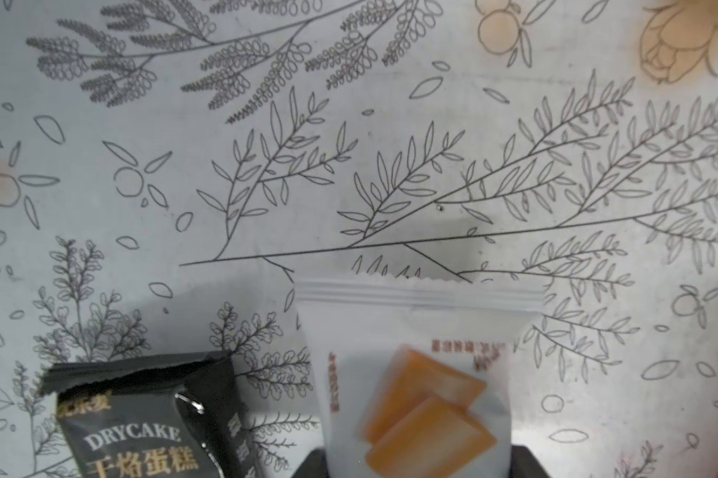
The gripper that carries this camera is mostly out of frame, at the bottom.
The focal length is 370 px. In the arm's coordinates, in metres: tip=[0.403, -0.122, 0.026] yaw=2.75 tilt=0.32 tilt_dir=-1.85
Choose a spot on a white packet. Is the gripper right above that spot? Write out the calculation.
White packet: pixel (419, 460)
Spot straight below the gripper: (413, 462)
Error right in the image ≈ 0.002 m
Error up in the image ≈ 0.011 m
Image right, in the arm's axes = (cos(yaw), sin(yaw)) = (cos(2.75), sin(2.75)) = (-0.924, 0.382)
Image up, in the arm's axes = (-sin(yaw), cos(yaw)) = (-0.382, -0.924)
Move = error right × image right + error up × image up = 0.002 × (-0.924, 0.382) + 0.011 × (-0.382, -0.924) = (-0.006, -0.009) m
Goal = tip + move = (0.403, -0.122) + (-0.006, -0.009) = (0.397, -0.131) m
Length of the move = √((-0.006)² + (-0.009)²) = 0.011 m
Lined up (within 0.02 m)? 0.011 < 0.02, so yes
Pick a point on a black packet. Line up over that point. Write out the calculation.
Black packet: pixel (149, 415)
Spot straight below the gripper: (413, 462)
Error right in the image ≈ -0.068 m
Error up in the image ≈ 0.012 m
Image right, in the arm's axes = (cos(yaw), sin(yaw)) = (cos(2.75), sin(2.75)) = (-0.924, 0.382)
Image up, in the arm's axes = (-sin(yaw), cos(yaw)) = (-0.382, -0.924)
Move = error right × image right + error up × image up = -0.068 × (-0.924, 0.382) + 0.012 × (-0.382, -0.924) = (0.058, -0.037) m
Goal = tip + move = (0.403, -0.122) + (0.058, -0.037) = (0.461, -0.159) m
Length of the move = √(0.058² + (-0.037)²) = 0.069 m
Lined up before moving (within 0.02 m)? 0.069 ≥ 0.02, so no
